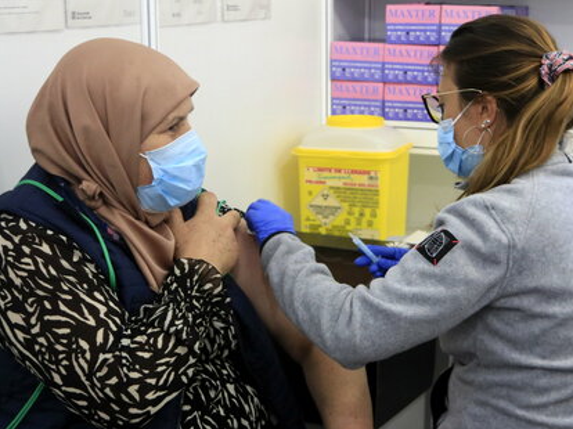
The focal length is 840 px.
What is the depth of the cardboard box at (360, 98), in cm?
294.1
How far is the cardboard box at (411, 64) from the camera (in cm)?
280.7
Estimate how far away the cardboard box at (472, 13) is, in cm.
271.3
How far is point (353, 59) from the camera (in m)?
2.912
